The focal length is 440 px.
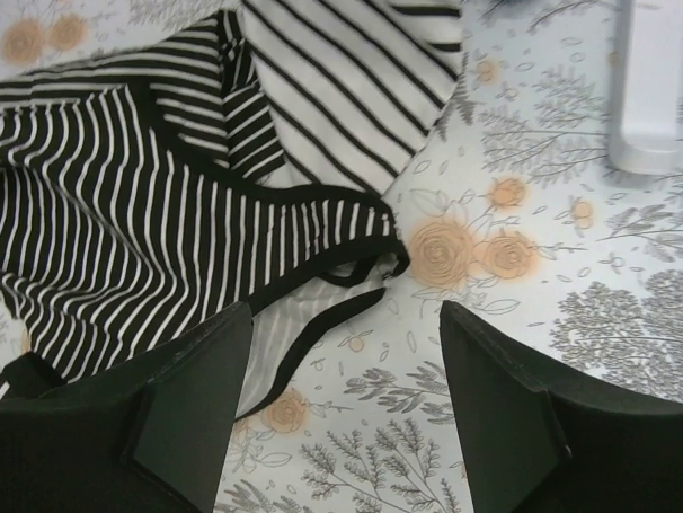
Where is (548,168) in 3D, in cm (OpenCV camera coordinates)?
(12.7, -5.4, 26.9)

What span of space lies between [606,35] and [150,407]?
12.65 inches

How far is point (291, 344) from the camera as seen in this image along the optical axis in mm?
286

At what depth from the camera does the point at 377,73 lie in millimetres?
278

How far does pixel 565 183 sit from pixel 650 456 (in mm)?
249

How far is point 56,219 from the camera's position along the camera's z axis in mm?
283

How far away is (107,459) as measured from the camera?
62mm

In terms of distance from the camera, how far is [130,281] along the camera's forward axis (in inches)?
10.82

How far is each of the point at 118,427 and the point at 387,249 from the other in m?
0.19

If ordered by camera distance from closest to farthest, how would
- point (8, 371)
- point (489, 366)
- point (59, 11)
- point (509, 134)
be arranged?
point (489, 366), point (8, 371), point (509, 134), point (59, 11)

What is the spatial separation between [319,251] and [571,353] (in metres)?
0.16

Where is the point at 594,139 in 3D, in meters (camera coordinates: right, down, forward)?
(0.154, -0.071, 0.265)

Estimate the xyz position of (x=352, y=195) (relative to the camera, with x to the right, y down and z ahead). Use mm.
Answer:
(7, -36, 263)

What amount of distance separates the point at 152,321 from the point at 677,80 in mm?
329

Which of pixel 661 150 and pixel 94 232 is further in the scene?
pixel 94 232

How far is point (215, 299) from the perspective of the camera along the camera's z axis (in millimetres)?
269

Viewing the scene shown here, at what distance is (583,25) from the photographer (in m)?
0.27

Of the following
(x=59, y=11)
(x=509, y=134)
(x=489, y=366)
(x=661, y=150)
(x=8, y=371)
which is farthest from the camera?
(x=59, y=11)

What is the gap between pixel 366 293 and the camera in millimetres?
263

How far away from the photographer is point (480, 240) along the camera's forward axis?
272mm

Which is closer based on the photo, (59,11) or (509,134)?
(509,134)

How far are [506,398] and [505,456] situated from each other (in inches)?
0.45
